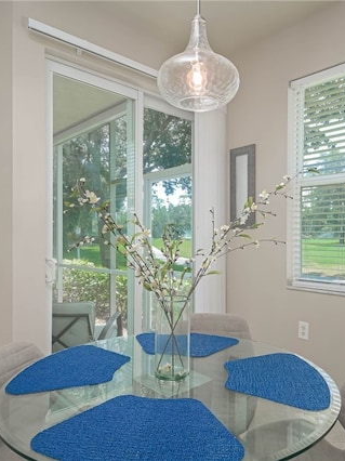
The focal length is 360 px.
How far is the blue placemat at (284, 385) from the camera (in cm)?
124.9
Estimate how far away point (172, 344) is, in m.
1.30
